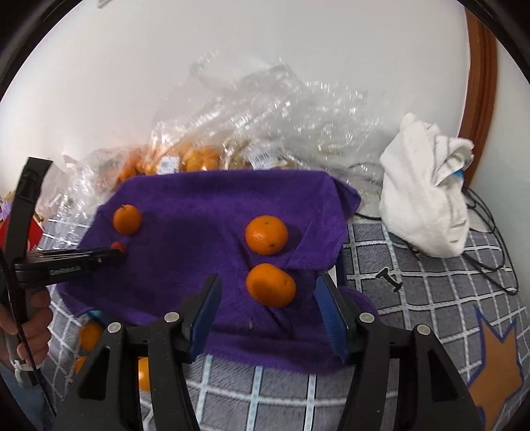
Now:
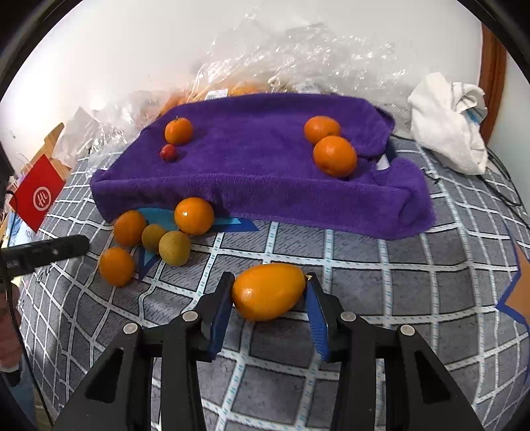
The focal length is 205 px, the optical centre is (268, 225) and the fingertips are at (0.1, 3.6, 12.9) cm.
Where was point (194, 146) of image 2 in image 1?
[141, 240]
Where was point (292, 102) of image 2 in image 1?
[241, 182]
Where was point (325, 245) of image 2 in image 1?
[253, 383]
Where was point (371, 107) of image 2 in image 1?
[332, 184]
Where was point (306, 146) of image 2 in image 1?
[246, 255]
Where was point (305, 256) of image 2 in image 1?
[235, 390]
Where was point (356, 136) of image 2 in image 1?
[308, 231]
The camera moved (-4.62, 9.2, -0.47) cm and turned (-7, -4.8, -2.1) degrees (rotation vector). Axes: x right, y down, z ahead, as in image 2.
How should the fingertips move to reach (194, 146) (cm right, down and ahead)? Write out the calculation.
Same point in image 1: (141, 240)
Lens distortion: too large to triangulate
Depth by eye ≈ 25.1 cm
Right of the camera ≈ -10.1 cm
Down from the camera ≈ -10.8 cm
Offset = (right, down, depth) − fingertips = (-10.1, -10.8, 25.1) − (0.1, 3.6, 12.9) = (-10.2, -14.4, 12.2) cm
If I closed now, would that point be between the fingertips? no
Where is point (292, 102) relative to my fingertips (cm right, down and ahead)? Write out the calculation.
Same point in image 1: (241, 182)
Lens distortion: too large to triangulate
Depth by eye ≈ 26.2 cm
Right of the camera ≈ 3.5 cm
Down from the camera ≈ -18.1 cm
Offset = (right, down, depth) − fingertips = (3.5, -18.1, 26.2) − (0.1, 3.6, 12.9) = (3.4, -21.7, 13.3) cm
If I closed now, would that point be between the fingertips? no
